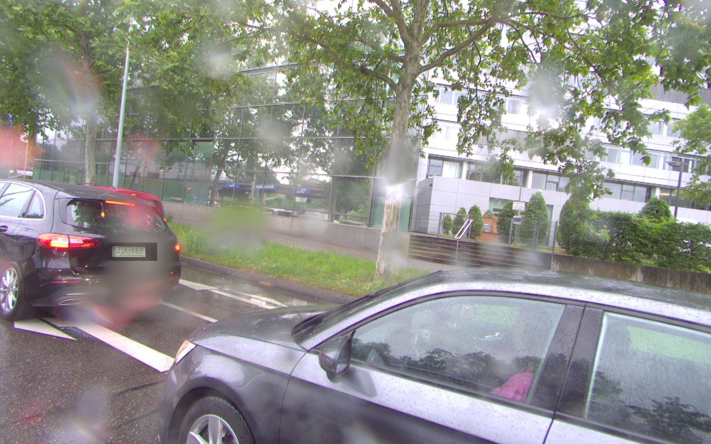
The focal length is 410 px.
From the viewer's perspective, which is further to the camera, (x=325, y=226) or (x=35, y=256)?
(x=325, y=226)

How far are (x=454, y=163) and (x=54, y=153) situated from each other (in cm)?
4060

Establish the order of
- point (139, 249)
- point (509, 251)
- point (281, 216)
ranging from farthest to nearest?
point (281, 216), point (509, 251), point (139, 249)

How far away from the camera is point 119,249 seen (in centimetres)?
483

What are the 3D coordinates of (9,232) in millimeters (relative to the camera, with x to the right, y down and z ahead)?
(-3882, 117, 4658)

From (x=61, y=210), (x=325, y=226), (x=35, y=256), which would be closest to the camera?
(x=35, y=256)

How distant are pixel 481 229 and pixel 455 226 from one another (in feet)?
12.7

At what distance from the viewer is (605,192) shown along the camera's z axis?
868cm

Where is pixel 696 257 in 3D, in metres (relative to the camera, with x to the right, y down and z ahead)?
(11.77, 1.17, 13.78)

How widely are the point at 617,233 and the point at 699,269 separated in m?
2.69

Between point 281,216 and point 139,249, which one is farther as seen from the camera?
point 281,216

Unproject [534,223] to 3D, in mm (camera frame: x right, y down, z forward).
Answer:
(8737, 52, 19693)

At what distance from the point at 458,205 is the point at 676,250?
23.8 meters

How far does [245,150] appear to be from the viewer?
109ft

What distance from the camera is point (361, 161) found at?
3182 cm

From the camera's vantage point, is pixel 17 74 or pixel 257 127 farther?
pixel 257 127

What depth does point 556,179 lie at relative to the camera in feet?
154

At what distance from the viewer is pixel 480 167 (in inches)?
1798

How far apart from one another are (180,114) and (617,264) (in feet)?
61.9

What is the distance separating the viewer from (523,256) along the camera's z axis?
57.6 ft

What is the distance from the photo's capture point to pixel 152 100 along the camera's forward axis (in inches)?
659

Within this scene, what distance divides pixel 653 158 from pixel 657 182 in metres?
46.0

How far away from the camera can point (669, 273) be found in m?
13.9
